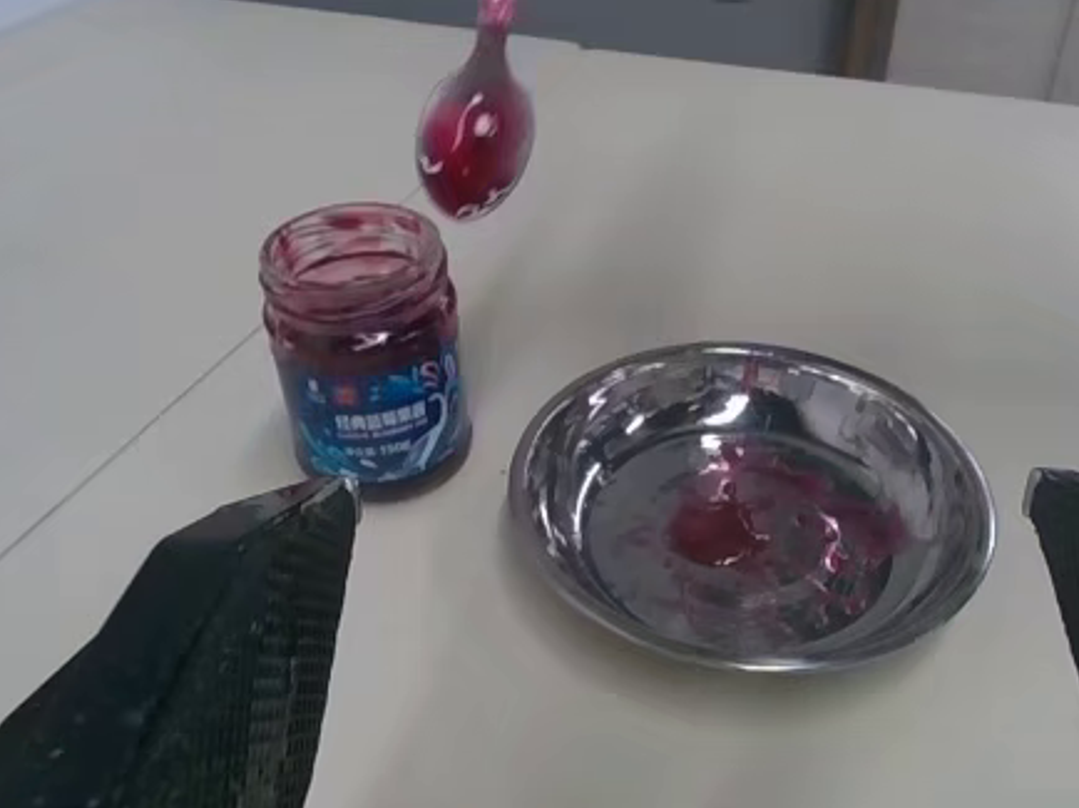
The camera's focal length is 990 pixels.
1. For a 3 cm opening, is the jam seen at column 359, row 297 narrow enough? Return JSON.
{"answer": false}
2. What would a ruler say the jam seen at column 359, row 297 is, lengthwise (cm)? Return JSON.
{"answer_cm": 8.6}
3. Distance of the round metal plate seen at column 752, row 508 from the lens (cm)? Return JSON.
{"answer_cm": 30.3}
